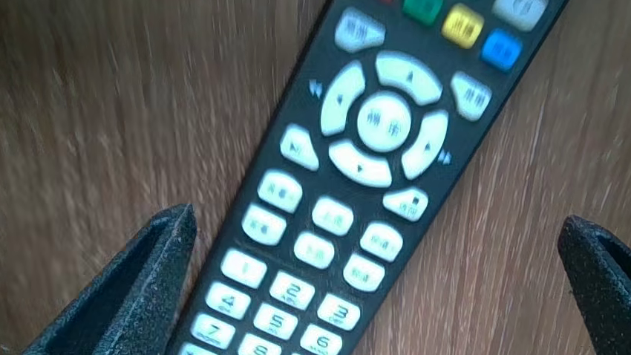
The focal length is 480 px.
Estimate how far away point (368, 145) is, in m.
0.124
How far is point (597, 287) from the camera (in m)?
0.101
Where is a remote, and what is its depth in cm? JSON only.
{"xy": [430, 31], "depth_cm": 11.5}
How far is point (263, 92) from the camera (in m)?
0.139
